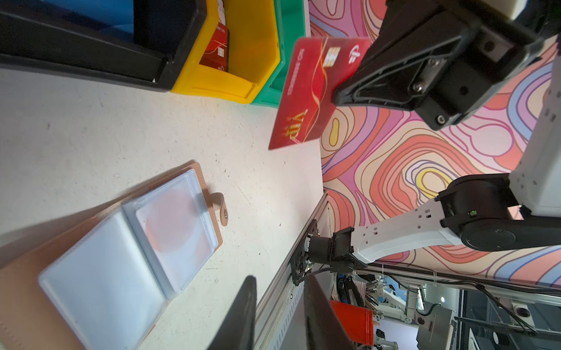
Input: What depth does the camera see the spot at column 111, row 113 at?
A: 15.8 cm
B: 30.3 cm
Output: A
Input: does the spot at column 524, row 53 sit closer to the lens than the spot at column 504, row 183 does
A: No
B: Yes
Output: B
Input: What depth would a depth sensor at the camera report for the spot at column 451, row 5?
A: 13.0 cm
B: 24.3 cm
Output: A
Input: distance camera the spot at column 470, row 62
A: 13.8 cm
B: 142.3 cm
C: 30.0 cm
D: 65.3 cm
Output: A
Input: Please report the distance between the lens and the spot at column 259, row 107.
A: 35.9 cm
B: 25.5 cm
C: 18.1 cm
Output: A
